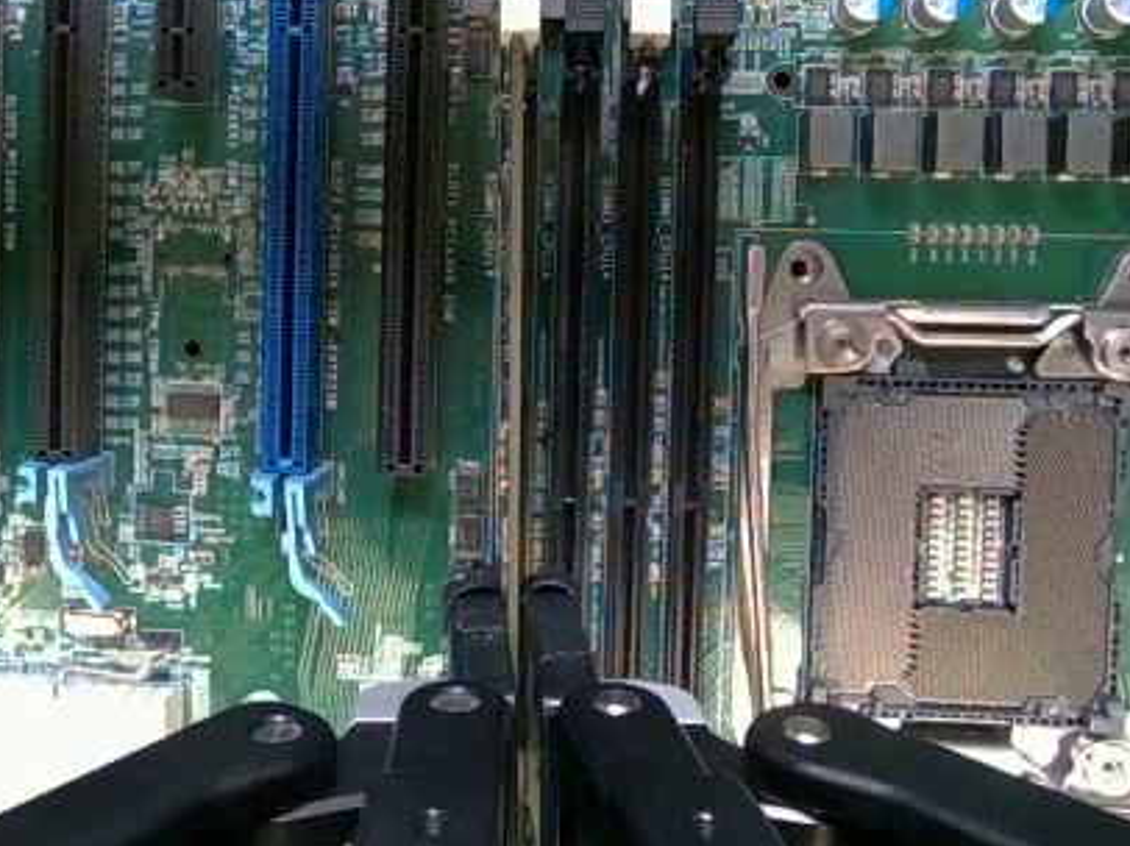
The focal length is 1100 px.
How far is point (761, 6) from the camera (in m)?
0.189
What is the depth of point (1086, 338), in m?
0.182
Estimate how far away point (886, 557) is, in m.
0.187
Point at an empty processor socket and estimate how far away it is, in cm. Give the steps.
Location: (981, 546)
Opposite edges: (960, 717), (975, 381)
Size in pixels = √((975 - 960)² + (717 - 381)²) = 336 px
Physical size ≈ 5.8 cm
Depth = focal length × physical size / size in pixels = 1100 × 5.8 / 336 = 19.0 cm
